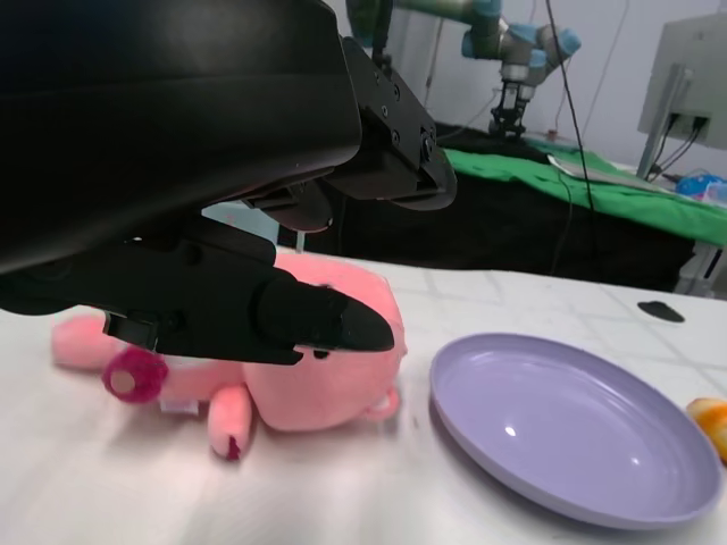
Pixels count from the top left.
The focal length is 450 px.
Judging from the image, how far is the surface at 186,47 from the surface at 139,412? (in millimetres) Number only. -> 290
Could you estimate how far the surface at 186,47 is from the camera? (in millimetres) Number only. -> 61
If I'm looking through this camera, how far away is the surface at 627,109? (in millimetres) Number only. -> 2069
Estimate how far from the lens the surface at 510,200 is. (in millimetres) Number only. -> 944
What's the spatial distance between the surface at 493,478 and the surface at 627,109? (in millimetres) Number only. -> 2279
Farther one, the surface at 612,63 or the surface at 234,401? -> surface at 612,63
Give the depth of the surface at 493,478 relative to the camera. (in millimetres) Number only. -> 292
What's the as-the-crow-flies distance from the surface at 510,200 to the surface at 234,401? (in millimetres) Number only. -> 805
